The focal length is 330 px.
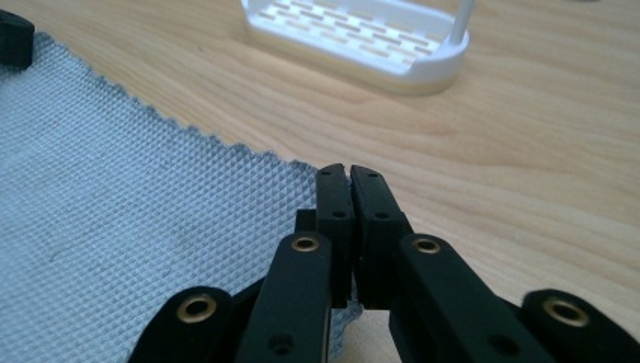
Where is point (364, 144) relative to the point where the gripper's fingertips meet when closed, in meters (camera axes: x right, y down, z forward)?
(0.016, -0.026, 0.066)

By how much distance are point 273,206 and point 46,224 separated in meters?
0.09

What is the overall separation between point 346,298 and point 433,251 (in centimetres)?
2.5

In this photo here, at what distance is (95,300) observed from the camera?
99 millimetres

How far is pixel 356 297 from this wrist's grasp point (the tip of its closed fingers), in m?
0.04

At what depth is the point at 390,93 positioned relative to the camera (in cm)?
20.6

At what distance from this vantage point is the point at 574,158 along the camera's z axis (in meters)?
0.17

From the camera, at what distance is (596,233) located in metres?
0.14

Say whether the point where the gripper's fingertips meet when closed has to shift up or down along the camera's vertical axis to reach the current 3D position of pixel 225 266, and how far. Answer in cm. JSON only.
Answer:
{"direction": "down", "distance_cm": 2.1}

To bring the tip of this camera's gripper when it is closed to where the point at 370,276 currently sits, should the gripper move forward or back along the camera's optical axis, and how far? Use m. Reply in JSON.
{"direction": "back", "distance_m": 0.035}

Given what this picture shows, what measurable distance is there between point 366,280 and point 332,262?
0.037 ft

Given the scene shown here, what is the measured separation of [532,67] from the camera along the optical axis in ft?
0.73

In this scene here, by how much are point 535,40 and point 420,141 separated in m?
0.15

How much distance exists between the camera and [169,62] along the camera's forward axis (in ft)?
0.76

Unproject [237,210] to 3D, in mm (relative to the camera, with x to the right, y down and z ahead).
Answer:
(-30, 11, 120)

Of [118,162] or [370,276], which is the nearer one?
[370,276]

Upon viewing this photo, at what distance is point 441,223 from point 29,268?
0.16m

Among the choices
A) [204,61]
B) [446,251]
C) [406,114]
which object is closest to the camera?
[446,251]

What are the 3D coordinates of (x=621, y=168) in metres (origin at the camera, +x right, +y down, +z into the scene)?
(0.153, -0.006, 0.165)

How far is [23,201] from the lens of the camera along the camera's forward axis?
5.45 inches

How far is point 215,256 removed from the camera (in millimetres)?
108

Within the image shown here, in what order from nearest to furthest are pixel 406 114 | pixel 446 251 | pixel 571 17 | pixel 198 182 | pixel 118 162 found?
pixel 446 251, pixel 198 182, pixel 118 162, pixel 406 114, pixel 571 17

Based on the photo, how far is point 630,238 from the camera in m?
0.14

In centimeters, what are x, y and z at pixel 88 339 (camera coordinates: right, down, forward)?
(-6.5, 4.5, 9.2)

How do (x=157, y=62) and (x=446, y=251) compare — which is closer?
(x=446, y=251)

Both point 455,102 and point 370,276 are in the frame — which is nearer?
point 370,276

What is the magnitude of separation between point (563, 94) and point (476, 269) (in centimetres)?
14.5
